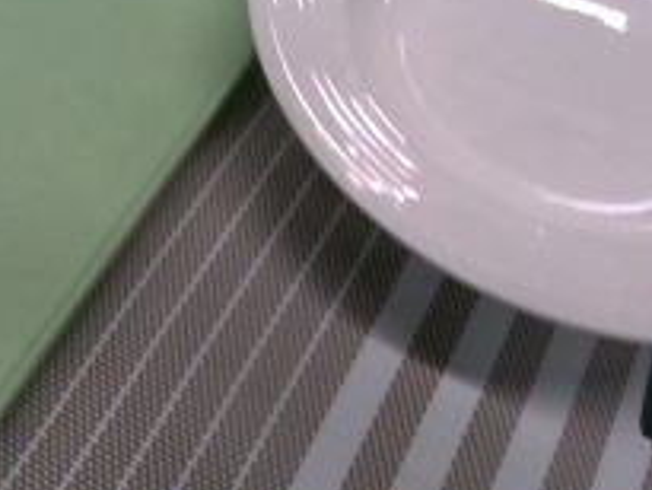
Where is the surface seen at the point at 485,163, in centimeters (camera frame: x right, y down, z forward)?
(4.7, -2.5, 21.8)

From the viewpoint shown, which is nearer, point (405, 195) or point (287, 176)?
point (405, 195)

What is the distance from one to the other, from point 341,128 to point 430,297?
0.055 m

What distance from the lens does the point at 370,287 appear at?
7.93 inches

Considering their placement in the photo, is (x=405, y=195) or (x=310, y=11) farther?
(x=310, y=11)

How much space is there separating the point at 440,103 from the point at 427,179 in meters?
0.047

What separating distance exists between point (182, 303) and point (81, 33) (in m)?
0.106

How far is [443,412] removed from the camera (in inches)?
7.43

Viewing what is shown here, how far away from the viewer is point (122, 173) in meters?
0.208

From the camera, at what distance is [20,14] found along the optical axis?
228 millimetres

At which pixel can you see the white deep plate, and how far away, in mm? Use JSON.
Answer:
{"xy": [583, 84], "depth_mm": 237}

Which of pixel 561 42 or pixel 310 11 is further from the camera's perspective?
pixel 561 42

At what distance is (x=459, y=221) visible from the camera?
18.2 cm

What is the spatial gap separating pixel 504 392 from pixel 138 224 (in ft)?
0.368

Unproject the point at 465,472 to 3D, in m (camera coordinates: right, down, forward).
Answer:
(0.035, 0.059, 0.183)

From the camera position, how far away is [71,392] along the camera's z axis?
0.175 m

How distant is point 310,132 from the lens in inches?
7.22

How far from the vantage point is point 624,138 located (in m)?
0.230
